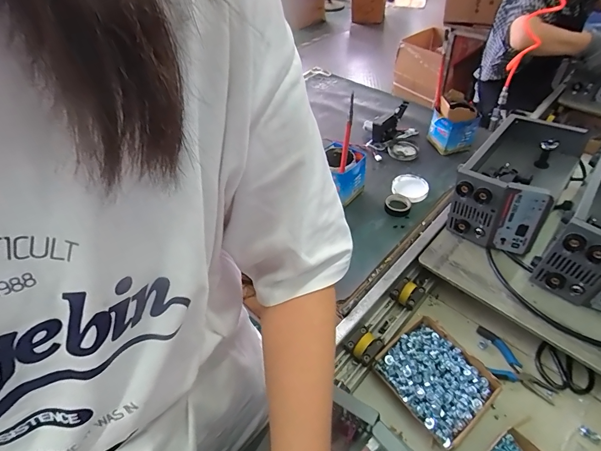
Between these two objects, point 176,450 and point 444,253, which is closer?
point 176,450

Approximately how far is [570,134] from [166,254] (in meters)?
0.825

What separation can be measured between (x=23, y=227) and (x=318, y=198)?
19.3cm

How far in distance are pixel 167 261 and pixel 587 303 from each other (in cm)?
70.0

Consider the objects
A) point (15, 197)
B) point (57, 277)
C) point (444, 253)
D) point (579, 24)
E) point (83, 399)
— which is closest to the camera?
point (15, 197)

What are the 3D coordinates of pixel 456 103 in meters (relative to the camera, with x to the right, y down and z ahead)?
(0.396, -0.309, 0.834)

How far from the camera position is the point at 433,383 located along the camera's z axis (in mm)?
561

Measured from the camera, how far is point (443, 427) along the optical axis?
518 millimetres

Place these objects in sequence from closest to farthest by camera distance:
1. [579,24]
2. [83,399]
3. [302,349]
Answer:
[83,399] → [302,349] → [579,24]

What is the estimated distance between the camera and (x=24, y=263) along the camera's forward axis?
0.177 metres

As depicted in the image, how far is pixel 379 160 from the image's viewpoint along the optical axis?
0.904m

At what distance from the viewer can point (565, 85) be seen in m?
1.031

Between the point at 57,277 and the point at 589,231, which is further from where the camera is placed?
the point at 589,231

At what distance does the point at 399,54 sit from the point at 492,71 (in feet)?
3.855

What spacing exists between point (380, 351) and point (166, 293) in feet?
1.567

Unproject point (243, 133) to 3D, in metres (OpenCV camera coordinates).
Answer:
(-0.035, -0.058, 0.221)

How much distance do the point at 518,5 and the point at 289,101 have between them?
3.663 ft

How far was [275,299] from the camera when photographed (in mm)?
321

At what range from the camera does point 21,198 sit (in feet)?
0.544

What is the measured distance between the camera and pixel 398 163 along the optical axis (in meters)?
0.888

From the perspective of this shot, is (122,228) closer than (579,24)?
Yes

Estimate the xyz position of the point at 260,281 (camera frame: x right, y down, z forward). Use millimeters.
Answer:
(-35, 51, 320)

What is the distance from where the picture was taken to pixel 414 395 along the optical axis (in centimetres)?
54.7
